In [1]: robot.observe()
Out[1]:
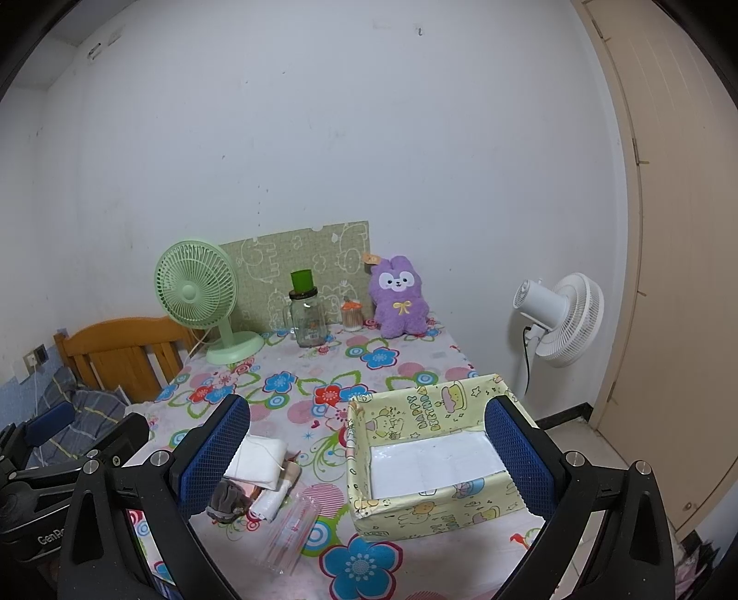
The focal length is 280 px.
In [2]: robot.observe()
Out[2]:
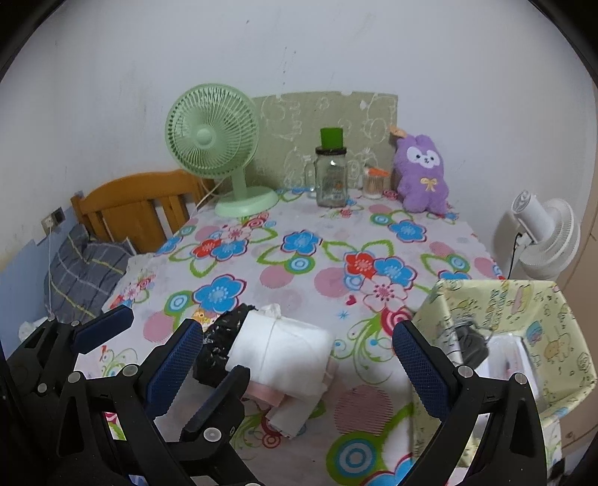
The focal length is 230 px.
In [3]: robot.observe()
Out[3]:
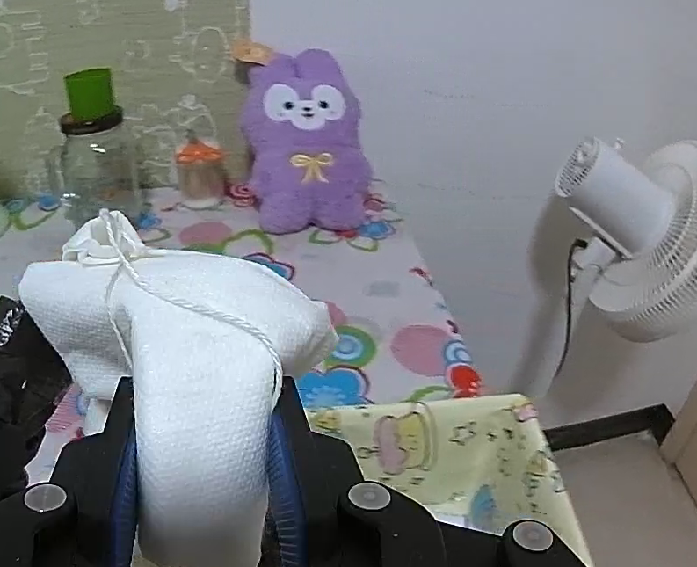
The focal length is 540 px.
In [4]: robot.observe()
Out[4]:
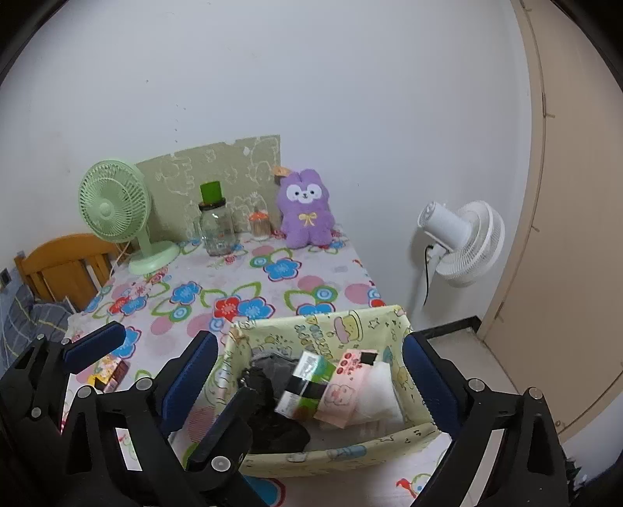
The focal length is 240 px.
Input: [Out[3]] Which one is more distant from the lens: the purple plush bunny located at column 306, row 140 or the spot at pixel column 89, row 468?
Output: The purple plush bunny located at column 306, row 140 lies farther out.
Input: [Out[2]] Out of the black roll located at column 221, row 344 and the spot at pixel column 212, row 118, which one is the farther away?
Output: The more distant is the spot at pixel column 212, row 118.
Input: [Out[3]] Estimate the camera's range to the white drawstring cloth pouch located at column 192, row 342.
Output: It's 3.9 in away.
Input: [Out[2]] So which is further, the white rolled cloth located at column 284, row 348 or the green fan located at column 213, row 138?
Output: The green fan, by depth.
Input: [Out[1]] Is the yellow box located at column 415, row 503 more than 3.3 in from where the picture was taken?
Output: Yes
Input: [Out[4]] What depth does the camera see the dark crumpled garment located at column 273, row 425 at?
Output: 7.5 in from the camera.
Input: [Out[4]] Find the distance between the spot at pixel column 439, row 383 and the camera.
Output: It's about 2.8 in away.
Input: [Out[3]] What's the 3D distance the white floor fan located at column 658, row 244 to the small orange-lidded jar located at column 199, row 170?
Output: Around 23.0 in.
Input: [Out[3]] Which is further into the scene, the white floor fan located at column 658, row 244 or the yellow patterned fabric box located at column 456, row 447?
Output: The white floor fan is further.
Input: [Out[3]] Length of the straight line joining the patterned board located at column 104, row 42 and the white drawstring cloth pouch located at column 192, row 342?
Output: approx 23.9 in
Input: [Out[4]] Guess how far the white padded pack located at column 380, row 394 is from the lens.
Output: Looks like 8.2 in.
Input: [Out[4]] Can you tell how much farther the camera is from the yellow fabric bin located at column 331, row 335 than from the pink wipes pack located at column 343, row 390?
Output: Roughly 1.8 in.
